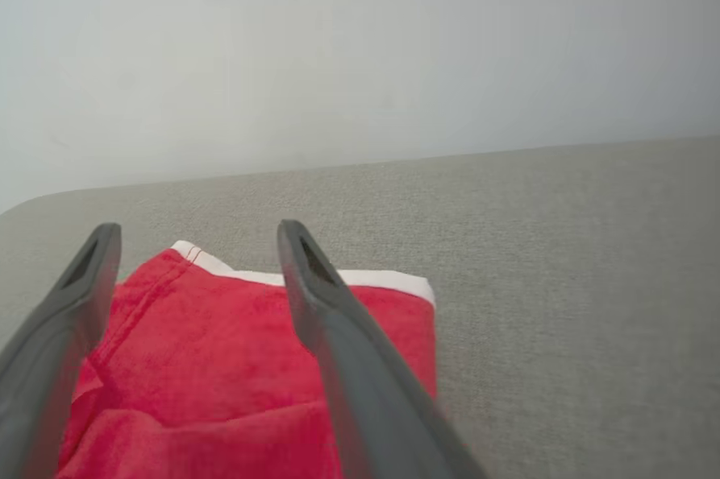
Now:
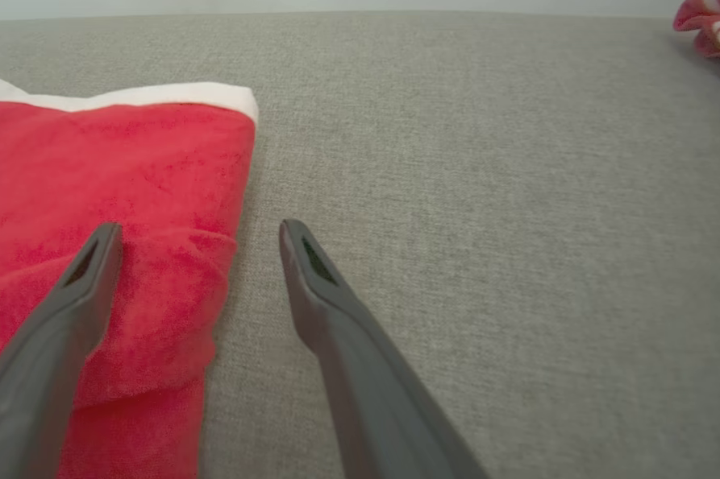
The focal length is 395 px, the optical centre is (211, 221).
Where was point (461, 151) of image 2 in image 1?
[616, 303]
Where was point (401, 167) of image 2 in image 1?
[558, 321]
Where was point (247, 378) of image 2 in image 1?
out of view
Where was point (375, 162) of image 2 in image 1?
[530, 316]
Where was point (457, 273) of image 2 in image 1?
[636, 430]
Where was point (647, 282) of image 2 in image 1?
out of view
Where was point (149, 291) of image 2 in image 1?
hidden
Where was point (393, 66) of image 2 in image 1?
[526, 216]
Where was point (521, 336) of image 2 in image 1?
out of view
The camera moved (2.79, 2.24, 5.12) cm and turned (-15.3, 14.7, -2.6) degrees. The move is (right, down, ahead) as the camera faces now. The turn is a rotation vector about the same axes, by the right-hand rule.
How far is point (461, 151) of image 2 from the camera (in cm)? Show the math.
Same point in image 1: (616, 303)
Lens distortion: too large to triangulate
Depth by eye ≈ 16.6 cm
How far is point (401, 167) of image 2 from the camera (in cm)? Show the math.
Same point in image 1: (558, 321)
Lens distortion: too large to triangulate
Depth by eye ≈ 16.5 cm
